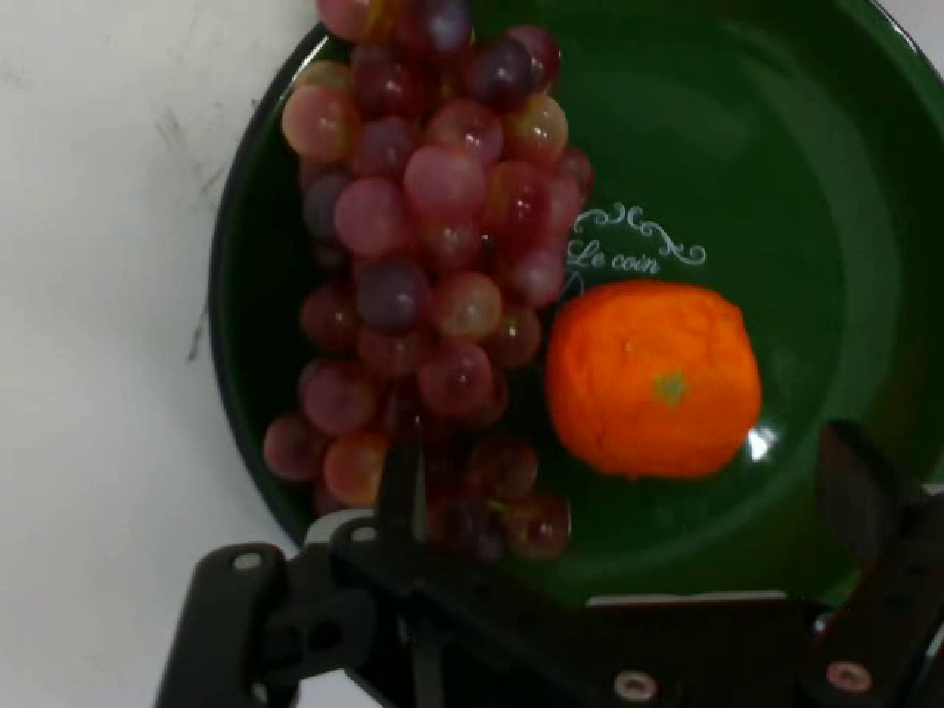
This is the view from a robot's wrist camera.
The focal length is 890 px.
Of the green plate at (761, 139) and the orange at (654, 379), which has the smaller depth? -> Going with the orange.
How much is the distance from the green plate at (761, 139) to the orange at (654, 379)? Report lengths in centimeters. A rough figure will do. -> They're about 9 centimeters apart.
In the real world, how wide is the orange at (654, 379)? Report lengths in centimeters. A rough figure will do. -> 5 centimeters wide.
